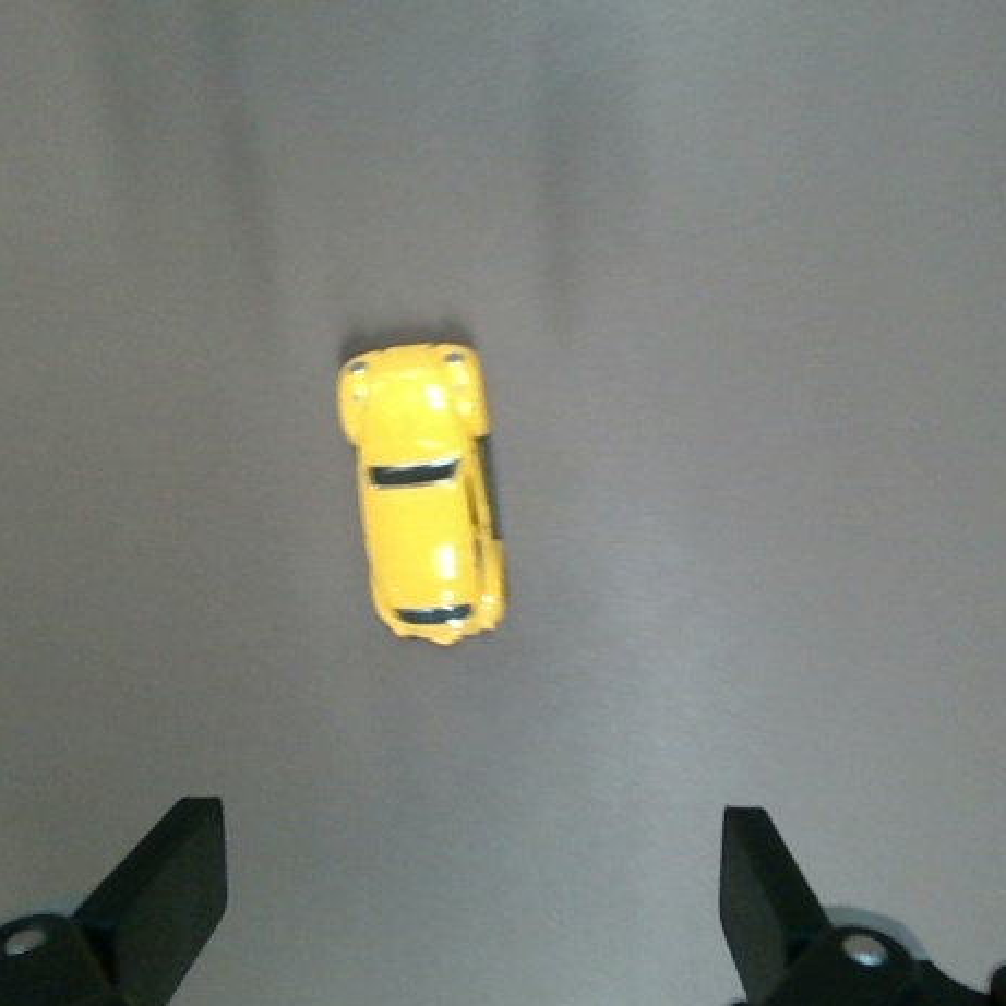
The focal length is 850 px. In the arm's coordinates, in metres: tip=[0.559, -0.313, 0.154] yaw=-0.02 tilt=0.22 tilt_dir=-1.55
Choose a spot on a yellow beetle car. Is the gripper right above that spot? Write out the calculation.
Yellow beetle car: at (413, 402)
Going straight down, the gripper lands at: (494, 590)
Gap right in the picture ~ -0.024 m
Gap up in the picture ~ 0.067 m
Picture right, in the arm's axes = (cos(yaw), sin(yaw)) = (cos(-0.02), sin(-0.02)) = (1.000, -0.020)
Picture up, in the arm's axes = (-sin(yaw), cos(yaw)) = (0.020, 1.000)
Move = gap right * picture right + gap up * picture up = -0.024 * (1.000, -0.020) + 0.067 * (0.020, 1.000) = (-0.023, 0.067) m
Target = tip + move = (0.559, -0.313) + (-0.023, 0.067) = (0.536, -0.246) m
Distance to move = sqrt((-0.023)**2 + 0.067**2) = 0.071 m
Lined up (within 0.02 m)? 0.071 >= 0.02, so no
